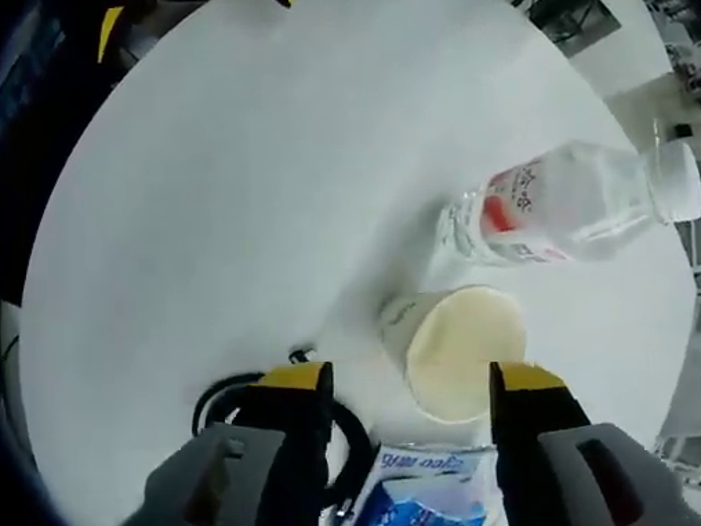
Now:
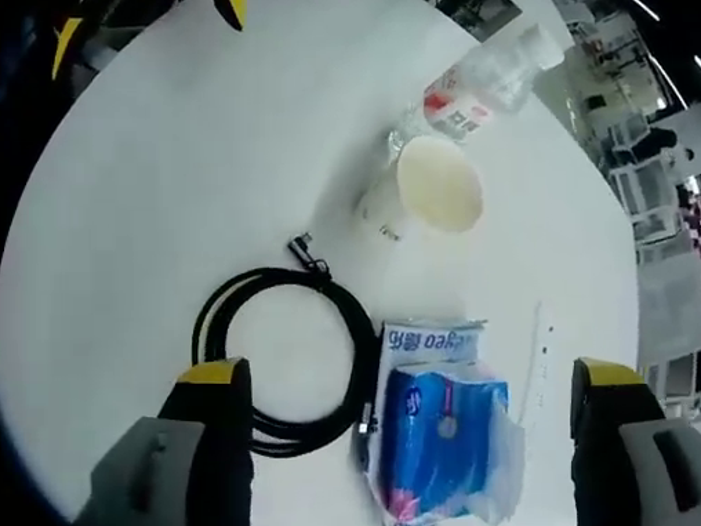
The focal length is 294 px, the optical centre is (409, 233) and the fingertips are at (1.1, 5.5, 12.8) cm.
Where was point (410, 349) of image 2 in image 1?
[404, 466]
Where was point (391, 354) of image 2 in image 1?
[381, 470]
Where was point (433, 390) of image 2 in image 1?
[410, 511]
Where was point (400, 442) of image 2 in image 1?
out of view
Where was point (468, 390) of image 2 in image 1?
[442, 520]
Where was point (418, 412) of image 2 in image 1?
[390, 523]
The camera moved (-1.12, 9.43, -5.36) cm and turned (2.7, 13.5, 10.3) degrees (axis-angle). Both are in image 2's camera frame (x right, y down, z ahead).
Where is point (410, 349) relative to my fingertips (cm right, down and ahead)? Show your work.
In image 1: (404, 466)
Lens distortion: too large to triangulate
Estimated depth ≈ 20.8 cm
Right of the camera ≈ 0.1 cm
Down from the camera ≈ 8.7 cm
From the fingertips = (right, down, depth) − fingertips = (0.1, 8.7, 20.8) − (1.1, 5.5, 12.8) = (-1.0, 3.2, 8.0) cm
Would closing now pinch that exact spot? no
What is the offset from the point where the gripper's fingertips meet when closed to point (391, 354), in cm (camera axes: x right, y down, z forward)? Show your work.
In image 1: (381, 470)
Lens distortion: too large to triangulate
Estimated depth ≈ 19.8 cm
Right of the camera ≈ -1.3 cm
Down from the camera ≈ 8.7 cm
From the fingertips = (right, down, depth) − fingertips = (-1.3, 8.7, 19.8) − (1.1, 5.5, 12.8) = (-2.4, 3.2, 7.0) cm
Would closing now pinch that exact spot? no
